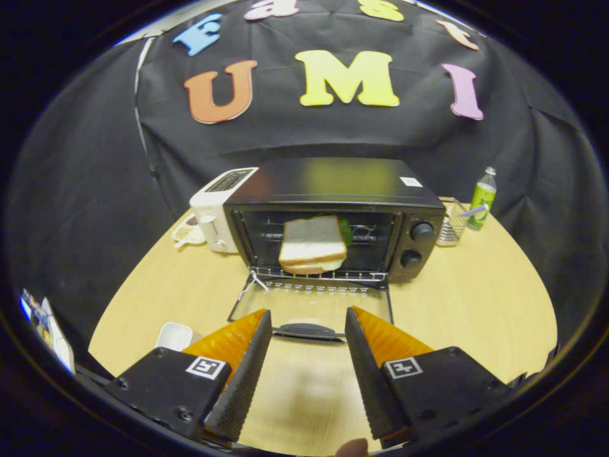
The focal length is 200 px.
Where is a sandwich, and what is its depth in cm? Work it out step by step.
Location: (313, 244)
Opposite edges: (279, 250), (343, 241)
Size in pixels = sqrt((343 - 279)**2 + (250 - 241)**2) = 65 px
Physical size ~ 10.2 cm
Distance = focal length * physical size / size in pixels = 200 * 10.2 / 65 = 31.4 cm
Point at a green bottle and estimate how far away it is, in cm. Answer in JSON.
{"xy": [483, 198], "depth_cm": 39.1}
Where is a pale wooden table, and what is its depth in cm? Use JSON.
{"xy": [470, 304], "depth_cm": 27.4}
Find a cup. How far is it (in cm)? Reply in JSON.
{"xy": [187, 231], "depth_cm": 51.2}
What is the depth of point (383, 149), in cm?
63.4
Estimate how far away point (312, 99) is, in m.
0.553
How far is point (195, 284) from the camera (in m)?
0.376
